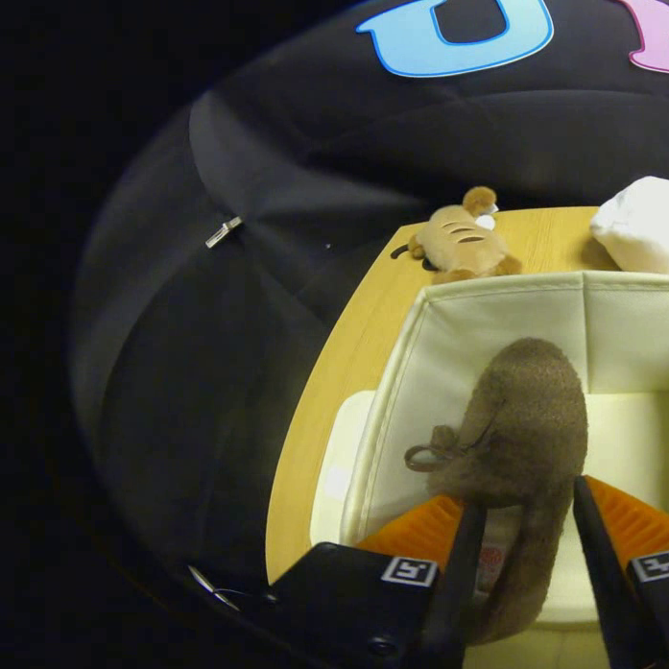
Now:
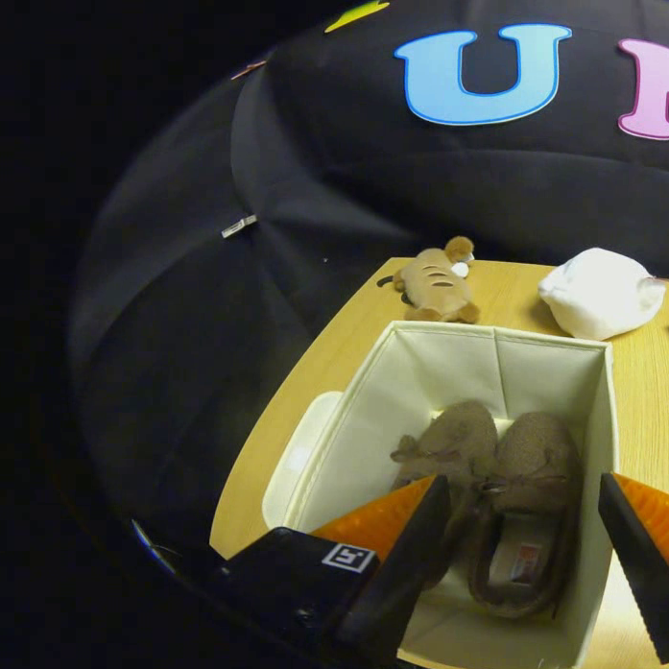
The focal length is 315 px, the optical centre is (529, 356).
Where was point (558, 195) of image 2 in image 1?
[579, 132]
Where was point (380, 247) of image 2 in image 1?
[386, 219]
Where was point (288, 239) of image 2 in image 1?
[281, 234]
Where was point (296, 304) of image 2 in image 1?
[305, 300]
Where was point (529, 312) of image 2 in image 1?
[579, 258]
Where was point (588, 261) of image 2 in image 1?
[644, 191]
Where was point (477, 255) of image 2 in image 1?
[501, 206]
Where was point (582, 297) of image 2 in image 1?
[647, 231]
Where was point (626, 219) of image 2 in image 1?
[658, 152]
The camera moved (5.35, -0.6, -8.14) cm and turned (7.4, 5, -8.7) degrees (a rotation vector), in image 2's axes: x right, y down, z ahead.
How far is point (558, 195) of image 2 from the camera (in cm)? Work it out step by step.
In image 1: (579, 132)
Lens distortion: too large to triangulate
Depth by eye ≈ 55.4 cm
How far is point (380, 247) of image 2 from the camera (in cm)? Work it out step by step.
In image 1: (386, 219)
Lens distortion: too large to triangulate
Depth by eye ≈ 70.5 cm
